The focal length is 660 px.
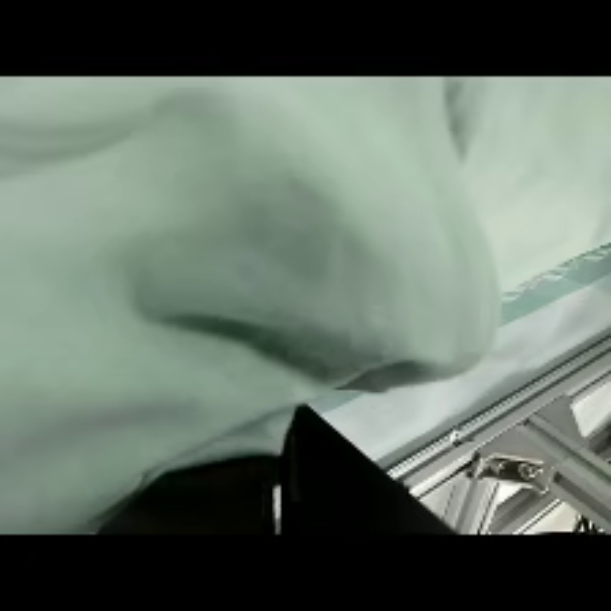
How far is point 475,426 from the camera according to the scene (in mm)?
293

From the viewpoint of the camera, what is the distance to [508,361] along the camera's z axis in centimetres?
29.8

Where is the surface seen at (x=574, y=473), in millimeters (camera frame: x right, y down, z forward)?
(118, 64, 267)

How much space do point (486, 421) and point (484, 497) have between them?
1.81 inches

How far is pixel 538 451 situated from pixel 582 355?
0.266 feet

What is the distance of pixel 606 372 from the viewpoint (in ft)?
1.13

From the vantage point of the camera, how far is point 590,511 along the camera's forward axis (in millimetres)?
265

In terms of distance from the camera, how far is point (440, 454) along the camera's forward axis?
0.28 metres

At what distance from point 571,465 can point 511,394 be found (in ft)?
0.15

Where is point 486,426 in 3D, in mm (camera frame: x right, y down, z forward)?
(91, 50, 294)

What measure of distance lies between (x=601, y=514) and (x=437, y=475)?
0.211ft

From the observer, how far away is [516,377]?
310mm

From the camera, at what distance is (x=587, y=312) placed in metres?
0.32

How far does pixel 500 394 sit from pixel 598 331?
82 mm

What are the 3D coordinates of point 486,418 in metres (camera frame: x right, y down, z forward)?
(0.091, 0.046, 0.296)

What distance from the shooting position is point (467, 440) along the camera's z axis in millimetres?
289

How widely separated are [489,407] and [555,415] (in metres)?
0.03

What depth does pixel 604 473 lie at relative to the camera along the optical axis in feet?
0.88
